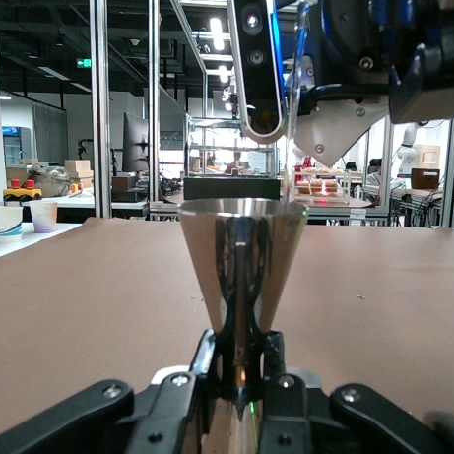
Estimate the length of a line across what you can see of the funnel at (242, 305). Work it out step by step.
Physical span ≈ 7.6 cm
Opposite edges: (242, 199), (242, 403)
Span in the image = 403 − 199 = 204 px
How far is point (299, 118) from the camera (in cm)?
24.6
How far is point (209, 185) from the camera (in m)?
1.871
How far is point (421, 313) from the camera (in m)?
0.528
